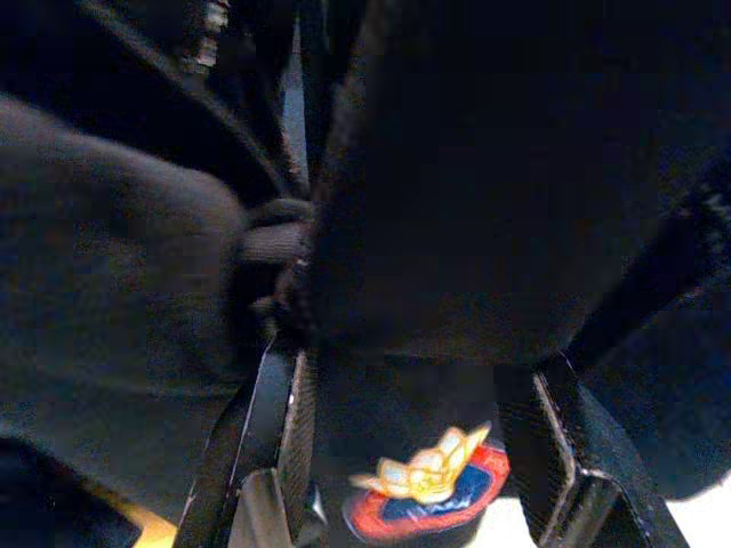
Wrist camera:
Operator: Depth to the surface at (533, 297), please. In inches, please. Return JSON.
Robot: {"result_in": 2.7}
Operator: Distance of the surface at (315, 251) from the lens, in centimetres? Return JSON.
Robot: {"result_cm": 6.7}
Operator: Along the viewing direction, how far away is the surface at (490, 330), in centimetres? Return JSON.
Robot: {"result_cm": 7.3}
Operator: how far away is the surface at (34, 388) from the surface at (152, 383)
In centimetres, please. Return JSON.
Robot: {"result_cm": 2.5}
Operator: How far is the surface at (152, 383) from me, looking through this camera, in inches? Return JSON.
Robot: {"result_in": 3.3}
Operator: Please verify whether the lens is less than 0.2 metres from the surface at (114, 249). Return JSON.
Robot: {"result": true}
